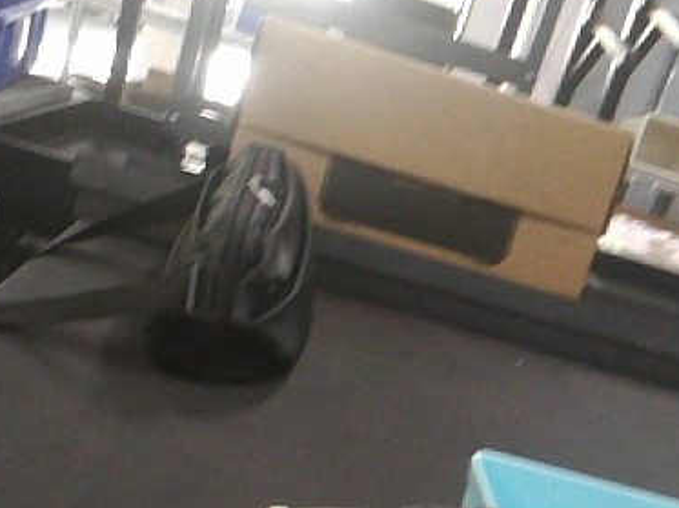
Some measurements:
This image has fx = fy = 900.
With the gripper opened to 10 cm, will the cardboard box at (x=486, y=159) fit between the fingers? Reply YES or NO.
NO
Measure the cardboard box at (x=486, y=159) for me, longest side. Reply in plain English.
44.9 cm, roughly.
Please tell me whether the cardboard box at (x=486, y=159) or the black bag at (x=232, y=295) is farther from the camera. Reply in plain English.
I'd go with the cardboard box.
